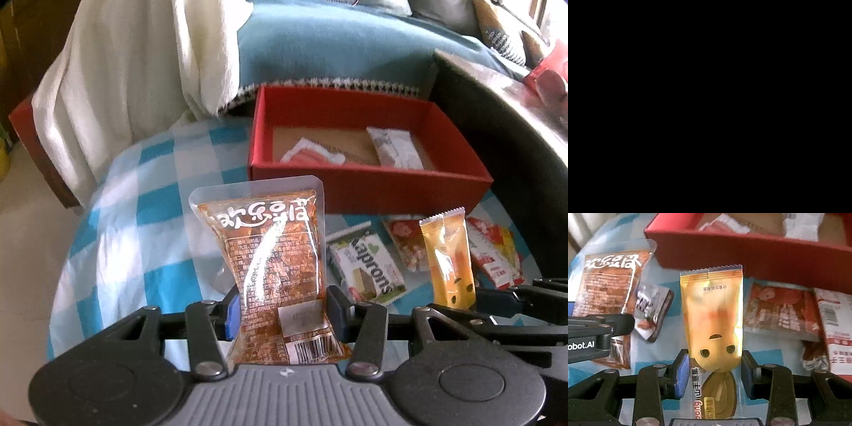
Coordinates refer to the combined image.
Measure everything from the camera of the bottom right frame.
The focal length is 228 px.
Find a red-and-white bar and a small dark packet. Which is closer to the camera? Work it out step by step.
Red-and-white bar: pixel (850, 338), depth ~ 17.7 cm
Small dark packet: pixel (653, 310), depth ~ 26.4 cm
Depths: 17.7 < 26.4
Answer: red-and-white bar
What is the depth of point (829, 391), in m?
0.069
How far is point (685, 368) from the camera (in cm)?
11.9
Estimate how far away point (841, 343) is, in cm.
17.3
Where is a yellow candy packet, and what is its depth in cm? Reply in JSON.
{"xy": [714, 316], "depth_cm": 13.4}
